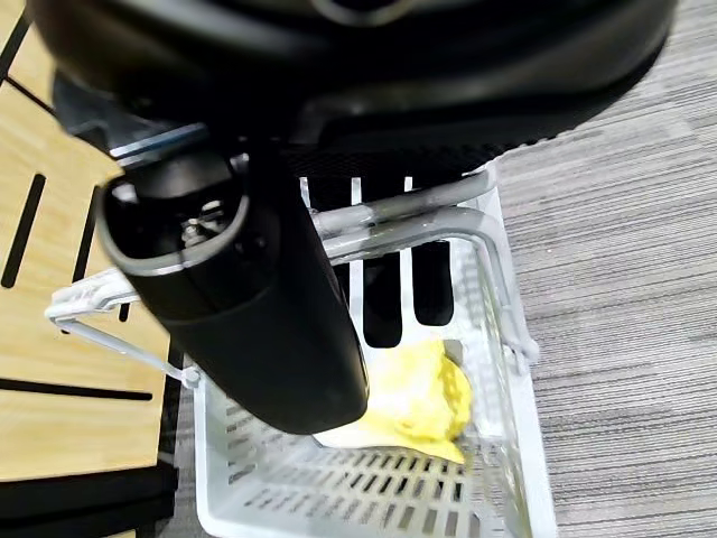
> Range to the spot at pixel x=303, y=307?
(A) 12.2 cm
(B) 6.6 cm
B
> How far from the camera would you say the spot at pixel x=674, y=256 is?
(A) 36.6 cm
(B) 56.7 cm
B
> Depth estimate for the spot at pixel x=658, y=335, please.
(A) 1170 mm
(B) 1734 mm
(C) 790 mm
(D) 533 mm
D
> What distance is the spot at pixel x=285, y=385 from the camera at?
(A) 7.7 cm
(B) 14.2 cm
A
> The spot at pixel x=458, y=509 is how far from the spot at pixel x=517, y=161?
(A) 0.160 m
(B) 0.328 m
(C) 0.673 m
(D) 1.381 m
C
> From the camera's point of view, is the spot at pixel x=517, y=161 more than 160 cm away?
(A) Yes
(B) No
B
